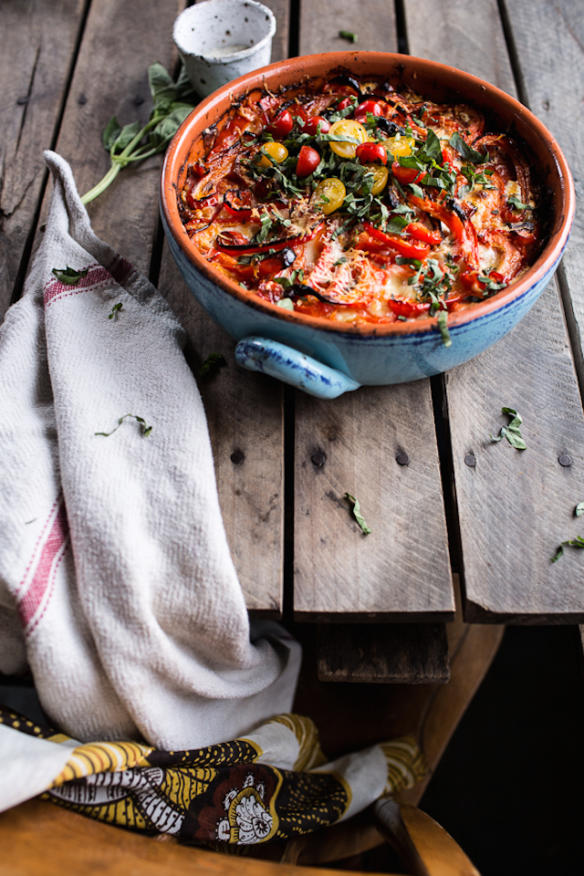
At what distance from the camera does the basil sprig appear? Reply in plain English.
By my estimate, the basil sprig is 0.624m from the camera.
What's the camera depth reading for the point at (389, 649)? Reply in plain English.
In camera coordinates, the point at (389, 649) has a depth of 0.504m.
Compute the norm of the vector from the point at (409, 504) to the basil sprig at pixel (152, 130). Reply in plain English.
The Euclidean distance from the point at (409, 504) to the basil sprig at pixel (152, 130) measures 0.323m.
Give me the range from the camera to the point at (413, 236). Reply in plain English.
Seen from the camera, the point at (413, 236) lies at a depth of 0.488m.
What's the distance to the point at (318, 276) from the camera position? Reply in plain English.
In camera coordinates, the point at (318, 276) has a depth of 0.478m.
